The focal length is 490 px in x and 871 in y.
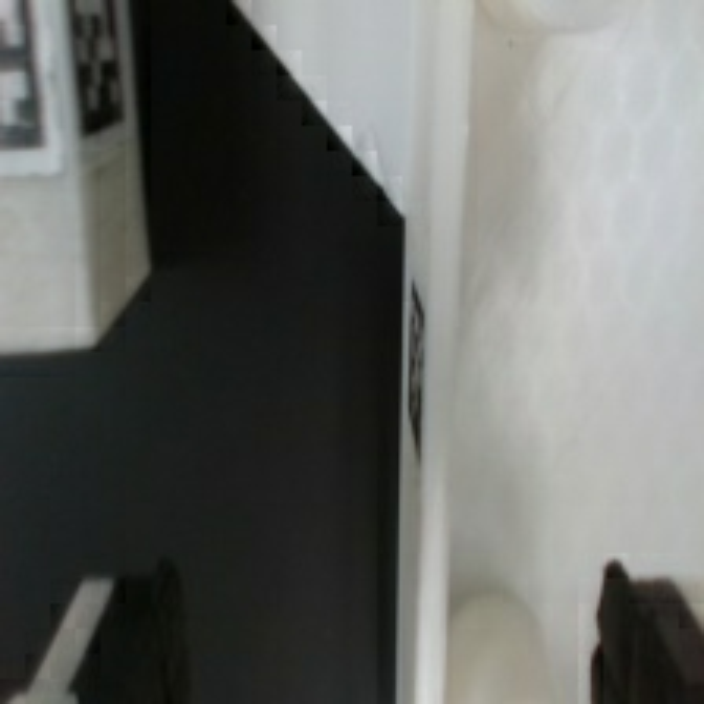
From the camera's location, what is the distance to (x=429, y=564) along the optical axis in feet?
0.35

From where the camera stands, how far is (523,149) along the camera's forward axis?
12.1 centimetres

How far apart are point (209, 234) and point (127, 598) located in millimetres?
60

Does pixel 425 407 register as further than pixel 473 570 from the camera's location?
No

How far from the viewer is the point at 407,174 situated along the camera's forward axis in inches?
4.78

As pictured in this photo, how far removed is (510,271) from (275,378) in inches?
2.47

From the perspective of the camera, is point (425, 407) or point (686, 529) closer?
point (425, 407)

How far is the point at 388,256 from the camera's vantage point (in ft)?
0.41

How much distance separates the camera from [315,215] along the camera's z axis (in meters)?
0.12

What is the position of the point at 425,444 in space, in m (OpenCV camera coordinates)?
(0.014, 0.011, 0.103)

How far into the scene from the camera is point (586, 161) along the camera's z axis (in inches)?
4.81

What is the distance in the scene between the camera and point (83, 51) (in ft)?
0.31

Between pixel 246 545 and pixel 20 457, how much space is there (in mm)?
60

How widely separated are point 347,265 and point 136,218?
50 millimetres

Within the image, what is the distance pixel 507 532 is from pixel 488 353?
3.1 cm

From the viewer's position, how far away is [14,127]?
8.8cm

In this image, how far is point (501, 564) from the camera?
14.1 cm

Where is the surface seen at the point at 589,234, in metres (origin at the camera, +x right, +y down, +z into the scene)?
(0.059, -0.016, 0.126)

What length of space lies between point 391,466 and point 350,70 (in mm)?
60

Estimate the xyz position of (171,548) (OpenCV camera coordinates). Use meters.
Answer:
(-0.051, 0.032, 0.138)

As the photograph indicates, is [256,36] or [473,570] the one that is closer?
[256,36]
